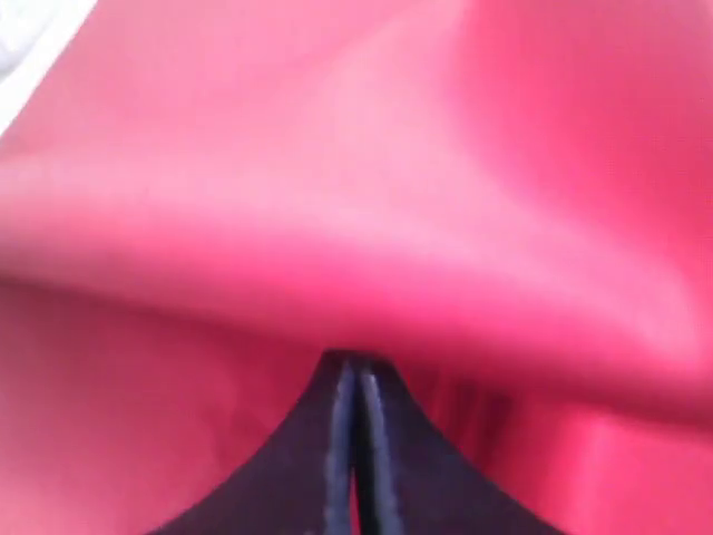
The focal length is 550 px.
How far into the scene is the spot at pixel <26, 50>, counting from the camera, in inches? About 8.4 inches.
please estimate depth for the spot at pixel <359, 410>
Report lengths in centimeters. About 9.8 centimeters.
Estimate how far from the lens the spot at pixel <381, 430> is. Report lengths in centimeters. About 8.3 centimeters.
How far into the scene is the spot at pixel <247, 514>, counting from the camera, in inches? About 2.4 inches.
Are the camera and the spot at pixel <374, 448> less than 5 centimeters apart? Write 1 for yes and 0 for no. 0
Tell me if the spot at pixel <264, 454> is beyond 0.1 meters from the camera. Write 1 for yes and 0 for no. 0
